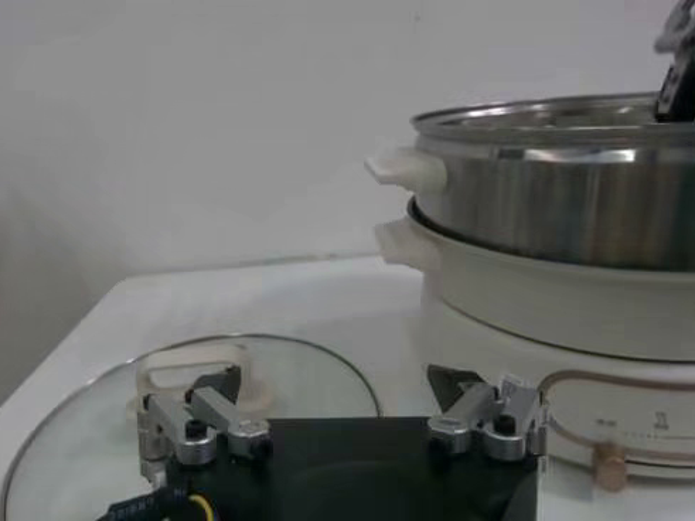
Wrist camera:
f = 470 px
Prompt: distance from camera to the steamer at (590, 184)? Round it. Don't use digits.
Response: twenty-five centimetres

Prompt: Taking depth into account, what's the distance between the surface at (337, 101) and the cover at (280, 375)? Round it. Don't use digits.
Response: thirty-nine centimetres

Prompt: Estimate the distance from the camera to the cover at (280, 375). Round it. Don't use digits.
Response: forty-three centimetres

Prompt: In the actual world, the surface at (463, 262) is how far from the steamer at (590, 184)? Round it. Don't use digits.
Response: nine centimetres

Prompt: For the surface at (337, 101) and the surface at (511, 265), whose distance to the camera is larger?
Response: the surface at (337, 101)

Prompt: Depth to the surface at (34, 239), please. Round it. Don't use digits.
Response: sixty-seven centimetres

